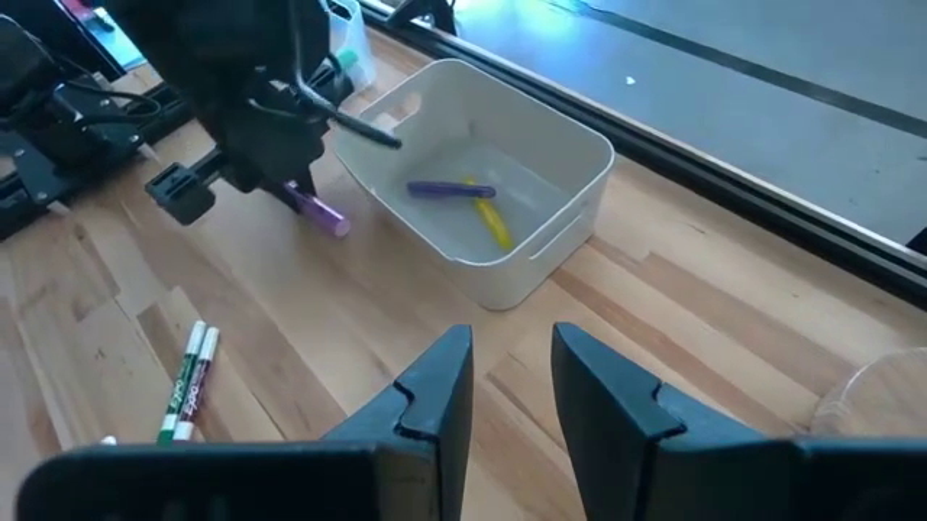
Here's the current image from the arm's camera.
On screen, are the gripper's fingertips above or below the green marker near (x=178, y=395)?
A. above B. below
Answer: A
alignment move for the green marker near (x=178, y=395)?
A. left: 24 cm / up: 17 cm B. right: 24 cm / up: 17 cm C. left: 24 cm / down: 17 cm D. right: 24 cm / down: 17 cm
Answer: C
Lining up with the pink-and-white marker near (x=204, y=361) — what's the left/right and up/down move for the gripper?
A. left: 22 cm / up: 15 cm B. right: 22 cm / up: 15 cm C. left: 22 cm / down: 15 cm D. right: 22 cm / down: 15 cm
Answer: C
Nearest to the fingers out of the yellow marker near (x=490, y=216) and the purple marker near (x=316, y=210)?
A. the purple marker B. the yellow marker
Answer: B
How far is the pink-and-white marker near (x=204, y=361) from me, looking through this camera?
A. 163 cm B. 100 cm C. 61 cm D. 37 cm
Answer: D
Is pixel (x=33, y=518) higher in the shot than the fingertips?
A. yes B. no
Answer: B
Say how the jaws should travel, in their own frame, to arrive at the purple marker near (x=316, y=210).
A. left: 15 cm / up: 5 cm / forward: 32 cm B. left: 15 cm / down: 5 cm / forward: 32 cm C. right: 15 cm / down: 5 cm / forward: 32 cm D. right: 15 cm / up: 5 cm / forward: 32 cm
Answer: B
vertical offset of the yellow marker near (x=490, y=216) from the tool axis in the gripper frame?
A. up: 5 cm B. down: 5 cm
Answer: B
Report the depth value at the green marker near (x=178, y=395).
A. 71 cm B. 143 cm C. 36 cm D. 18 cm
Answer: C
